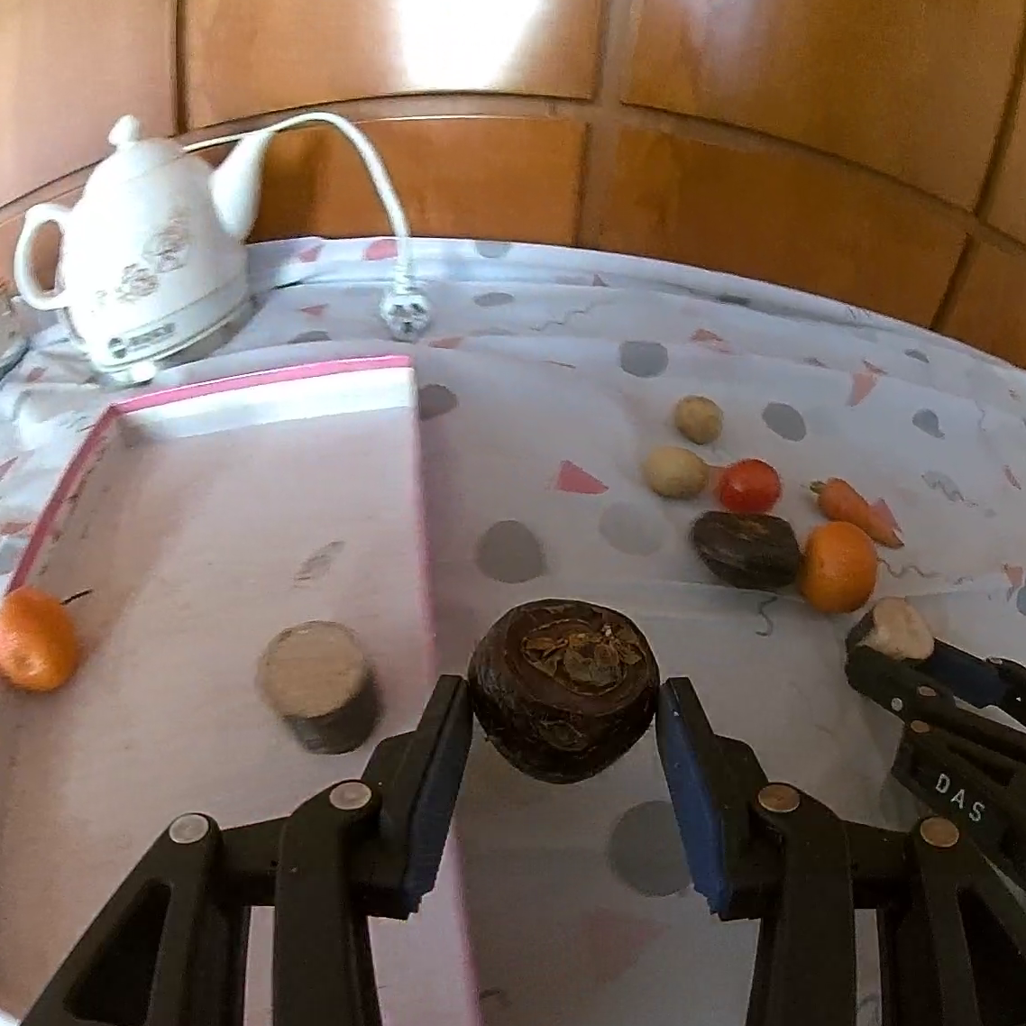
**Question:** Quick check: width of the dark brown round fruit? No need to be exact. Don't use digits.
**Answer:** Forty-two millimetres

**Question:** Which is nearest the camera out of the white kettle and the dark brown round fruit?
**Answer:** The dark brown round fruit

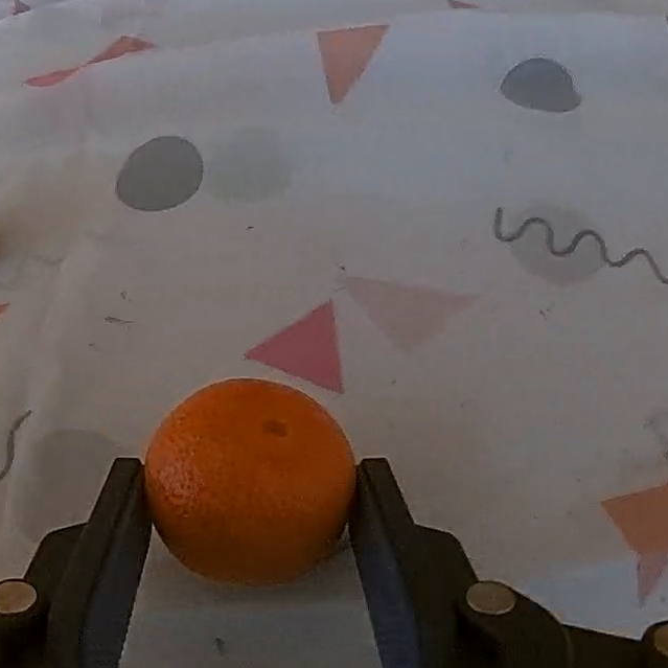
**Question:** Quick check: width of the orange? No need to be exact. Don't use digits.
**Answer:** Thirty-six millimetres

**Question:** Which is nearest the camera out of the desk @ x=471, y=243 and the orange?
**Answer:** The orange

